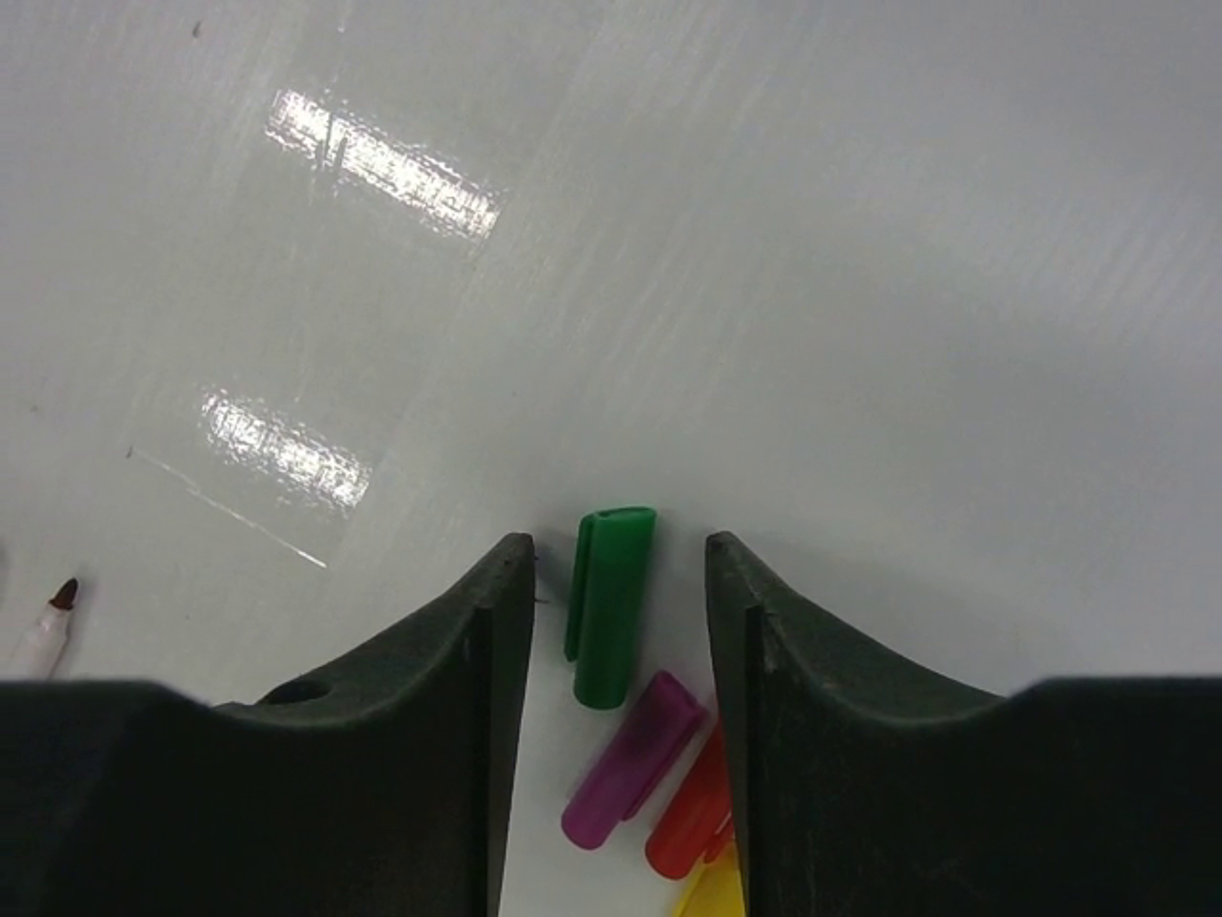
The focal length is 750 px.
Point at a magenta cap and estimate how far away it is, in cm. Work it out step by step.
Position in the image: (631, 761)
Opposite edges: (608, 747), (658, 786)
Span in the image = sqrt((658 - 608)^2 + (786 - 747)^2) = 63 px
Actual span: about 1.3 cm
Distance = focal length * actual span / span in the image = 750 * 1.3 / 63 = 15.5 cm
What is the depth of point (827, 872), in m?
0.07
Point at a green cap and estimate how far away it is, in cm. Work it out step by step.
Position in the image: (611, 608)
Opposite edges: (592, 707), (620, 508)
Span in the image = sqrt((620 - 592)^2 + (707 - 508)^2) = 201 px
Actual span: about 4.1 cm
Distance = focal length * actual span / span in the image = 750 * 4.1 / 201 = 15.3 cm
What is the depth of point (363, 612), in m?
0.16
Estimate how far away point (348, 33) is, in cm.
13.5
